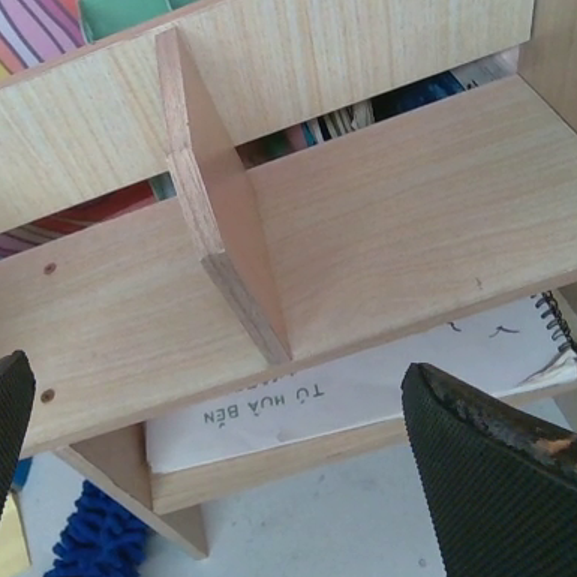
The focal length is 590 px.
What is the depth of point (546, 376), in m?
0.356
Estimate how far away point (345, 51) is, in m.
0.316
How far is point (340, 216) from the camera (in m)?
0.333
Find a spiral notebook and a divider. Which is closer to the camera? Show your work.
Spiral notebook: pixel (516, 348), depth ≈ 37.0 cm
Divider: pixel (213, 185), depth ≈ 24.5 cm
Comparison: 24.5 < 37.0
Closer to the camera: divider
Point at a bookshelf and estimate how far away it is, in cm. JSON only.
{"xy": [549, 177], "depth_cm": 30.6}
